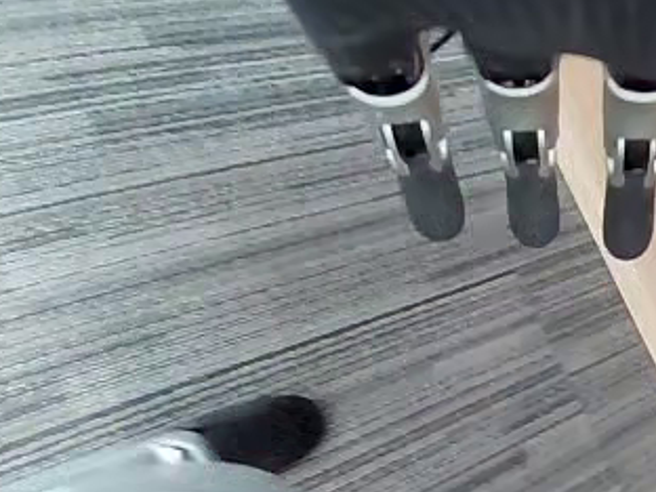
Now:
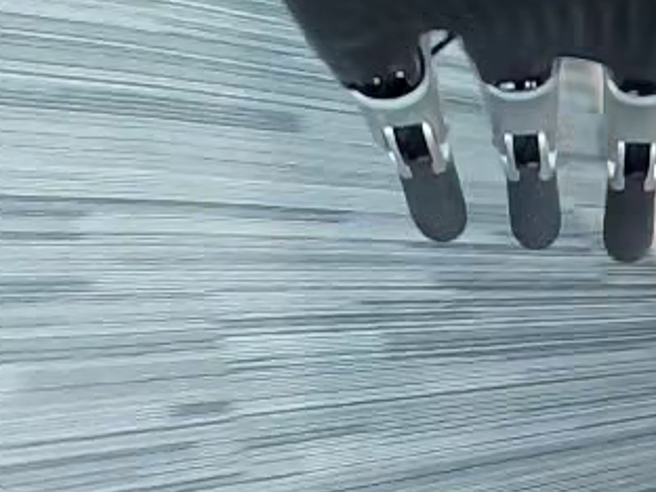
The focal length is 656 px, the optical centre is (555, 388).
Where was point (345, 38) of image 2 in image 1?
on the gripper
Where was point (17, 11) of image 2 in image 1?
out of view
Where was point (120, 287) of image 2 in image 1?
out of view
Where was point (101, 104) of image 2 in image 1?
out of view
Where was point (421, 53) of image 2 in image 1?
on the gripper
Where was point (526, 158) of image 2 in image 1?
on the gripper
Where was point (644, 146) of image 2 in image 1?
on the gripper
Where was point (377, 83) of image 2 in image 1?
on the gripper
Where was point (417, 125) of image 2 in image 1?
on the gripper
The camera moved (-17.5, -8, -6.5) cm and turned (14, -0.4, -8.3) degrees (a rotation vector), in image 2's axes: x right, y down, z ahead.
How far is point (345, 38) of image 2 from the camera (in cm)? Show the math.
Match in image 1: it moves with the camera, so can't triangulate
Depth by eye ≈ 8.8 cm
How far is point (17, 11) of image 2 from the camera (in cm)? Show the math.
Match in image 1: out of view, so can't triangulate
Depth by eye ≈ 55.8 cm
